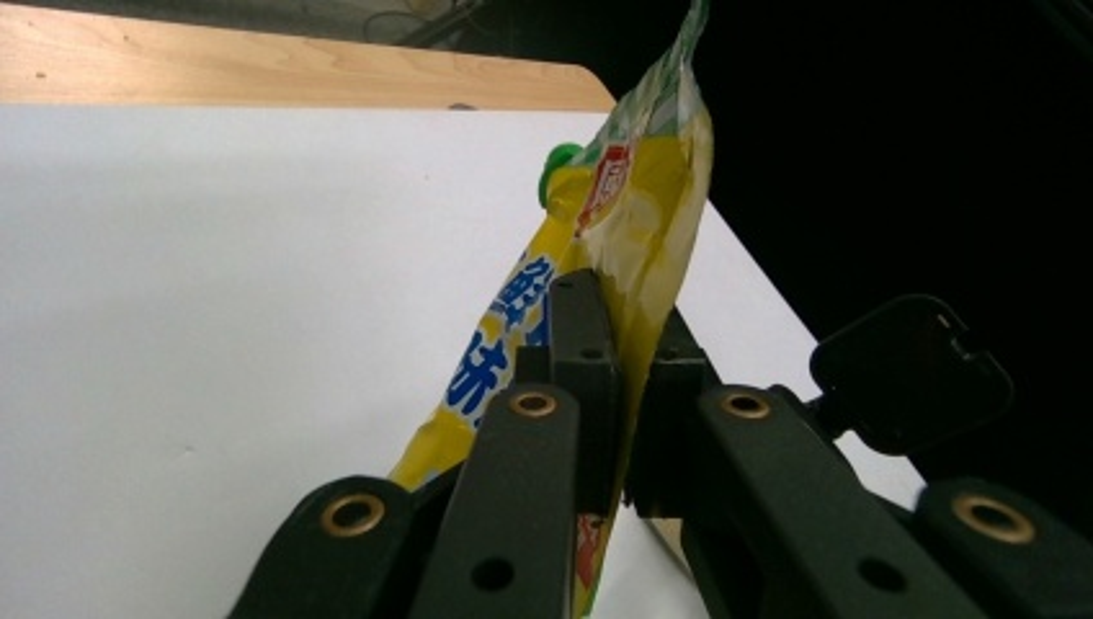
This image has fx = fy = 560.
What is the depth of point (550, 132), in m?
0.47
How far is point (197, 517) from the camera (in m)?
0.19
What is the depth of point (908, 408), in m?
0.29
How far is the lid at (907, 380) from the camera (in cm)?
28.6
